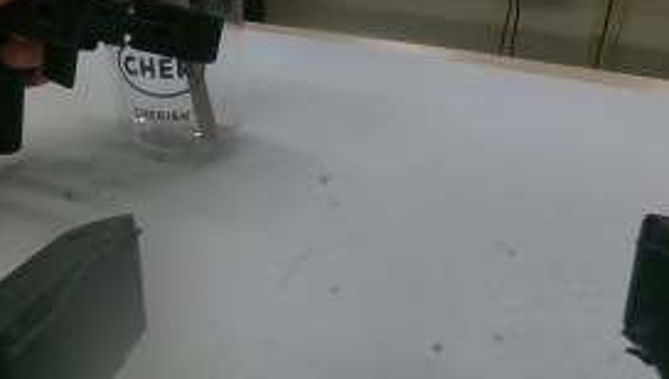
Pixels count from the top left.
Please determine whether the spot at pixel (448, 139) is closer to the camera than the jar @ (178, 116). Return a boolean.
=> false
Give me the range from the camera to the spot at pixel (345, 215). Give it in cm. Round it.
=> 26 centimeters
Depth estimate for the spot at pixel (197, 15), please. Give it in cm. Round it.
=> 24 centimeters
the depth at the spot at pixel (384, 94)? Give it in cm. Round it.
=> 39 centimeters
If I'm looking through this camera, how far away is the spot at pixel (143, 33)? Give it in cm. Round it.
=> 24 centimeters
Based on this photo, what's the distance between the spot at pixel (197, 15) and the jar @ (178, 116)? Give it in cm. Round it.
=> 6 centimeters
